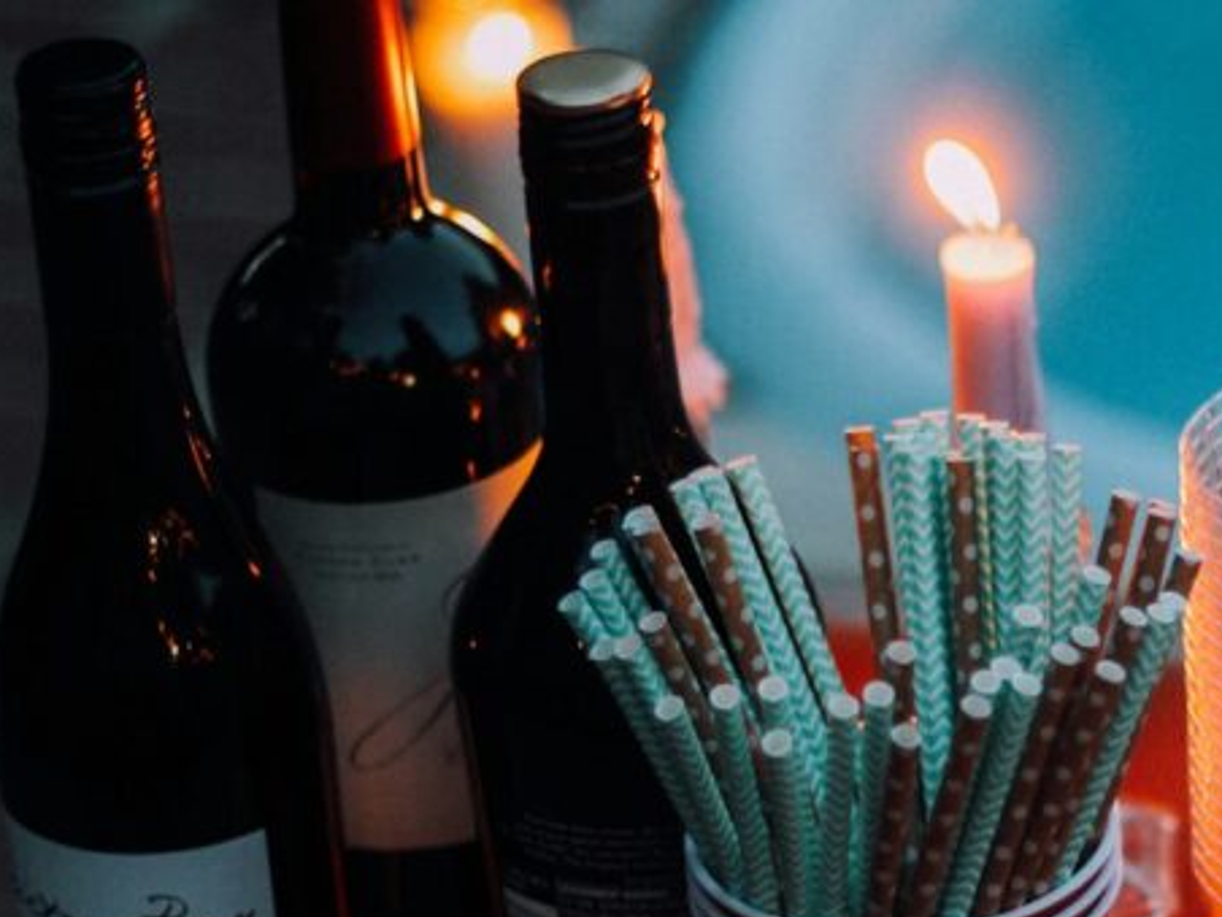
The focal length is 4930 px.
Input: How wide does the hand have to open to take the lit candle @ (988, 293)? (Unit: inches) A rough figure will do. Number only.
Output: 1
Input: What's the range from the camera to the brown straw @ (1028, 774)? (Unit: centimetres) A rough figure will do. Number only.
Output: 117
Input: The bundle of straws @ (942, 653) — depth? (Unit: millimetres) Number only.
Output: 1215
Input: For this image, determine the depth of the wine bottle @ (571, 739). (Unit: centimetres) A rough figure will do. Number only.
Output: 125
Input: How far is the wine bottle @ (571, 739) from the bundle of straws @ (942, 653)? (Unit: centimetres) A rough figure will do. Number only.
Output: 10
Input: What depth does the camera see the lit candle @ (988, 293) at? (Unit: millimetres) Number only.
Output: 1382
